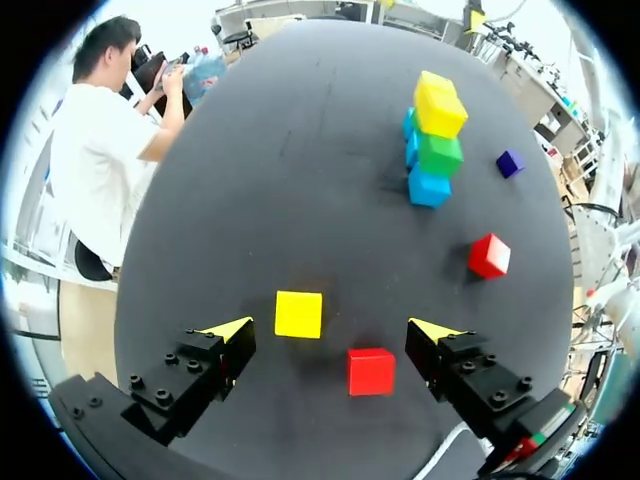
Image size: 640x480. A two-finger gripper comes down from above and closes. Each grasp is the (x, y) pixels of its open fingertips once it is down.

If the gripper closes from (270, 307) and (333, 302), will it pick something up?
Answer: Yes

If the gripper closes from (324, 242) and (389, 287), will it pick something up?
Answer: No

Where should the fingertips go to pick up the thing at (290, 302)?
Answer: [[268, 311], [335, 314]]

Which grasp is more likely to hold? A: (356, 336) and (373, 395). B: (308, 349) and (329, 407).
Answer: A

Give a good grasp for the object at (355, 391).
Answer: [[332, 368], [398, 365]]

